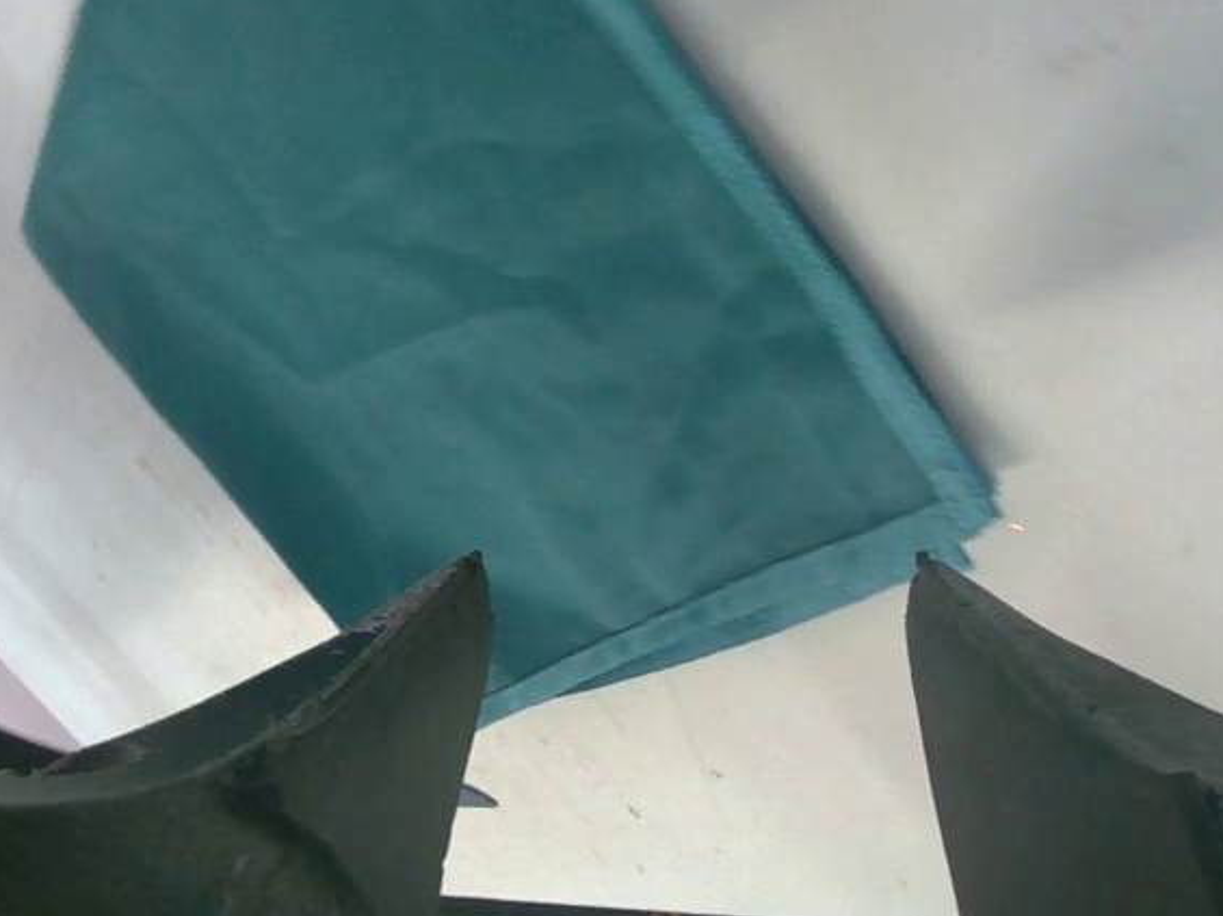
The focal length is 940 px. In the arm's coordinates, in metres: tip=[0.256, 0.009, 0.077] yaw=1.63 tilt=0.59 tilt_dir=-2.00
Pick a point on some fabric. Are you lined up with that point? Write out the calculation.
Fabric: at (421, 239)
Spot straight below the gripper: (849, 398)
Error right in the picture: about -0.117 m
Error up in the picture: about 0.011 m
Picture right, in the arm's axes = (cos(yaw), sin(yaw)) = (cos(1.63), sin(1.63)) = (-0.059, 0.998)
Picture up, in the arm's axes = (-sin(yaw), cos(yaw)) = (-0.998, -0.059)
Move = error right * picture right + error up * picture up = -0.117 * (-0.059, 0.998) + 0.011 * (-0.998, -0.059) = (-0.004, -0.117) m
Target = tip + move = (0.256, 0.009) + (-0.004, -0.117) = (0.252, -0.108) m
Distance to move = sqrt((-0.004)^2 + (-0.117)^2) = 0.117 m
Lined up (within 0.02 m)? 0.117 >= 0.02, so no
